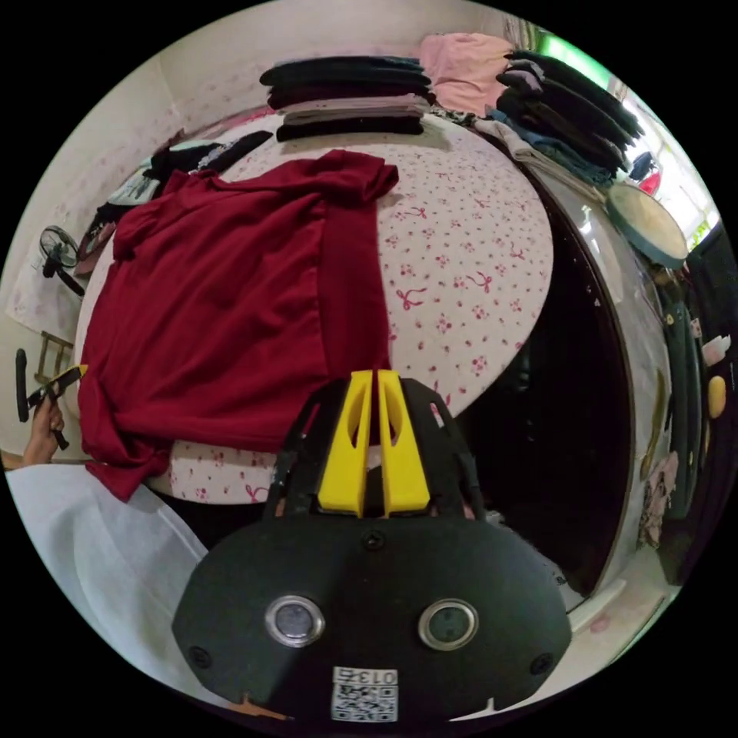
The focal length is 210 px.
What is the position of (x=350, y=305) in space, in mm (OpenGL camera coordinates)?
(-19, 62, -186)

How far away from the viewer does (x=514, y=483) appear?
50.5cm

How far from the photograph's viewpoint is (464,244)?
21.4cm

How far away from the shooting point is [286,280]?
7.45 inches

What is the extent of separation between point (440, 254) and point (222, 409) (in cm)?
27.2

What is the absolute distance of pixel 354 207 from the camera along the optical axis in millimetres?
212

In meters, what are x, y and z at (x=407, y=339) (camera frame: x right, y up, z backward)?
(0.033, 0.031, -0.189)

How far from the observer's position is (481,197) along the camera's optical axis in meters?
0.239

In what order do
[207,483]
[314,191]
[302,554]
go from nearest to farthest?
[302,554] → [207,483] → [314,191]

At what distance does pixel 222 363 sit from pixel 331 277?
0.132 metres

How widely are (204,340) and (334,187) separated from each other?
227mm

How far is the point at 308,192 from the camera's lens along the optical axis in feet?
0.676

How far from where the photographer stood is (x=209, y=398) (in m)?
0.168

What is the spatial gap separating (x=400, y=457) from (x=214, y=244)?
0.990 feet

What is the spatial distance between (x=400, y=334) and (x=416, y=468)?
0.462ft

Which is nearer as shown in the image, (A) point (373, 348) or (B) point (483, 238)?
(A) point (373, 348)

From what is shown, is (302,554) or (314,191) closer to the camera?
(302,554)

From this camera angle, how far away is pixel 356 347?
179 millimetres

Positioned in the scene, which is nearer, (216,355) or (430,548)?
(430,548)

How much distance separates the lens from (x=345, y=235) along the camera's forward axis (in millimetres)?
202

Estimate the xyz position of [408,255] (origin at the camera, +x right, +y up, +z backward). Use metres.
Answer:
(0.041, 0.128, -0.209)

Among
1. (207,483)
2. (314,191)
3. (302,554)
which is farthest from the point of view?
(314,191)

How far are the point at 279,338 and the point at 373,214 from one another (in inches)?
7.14
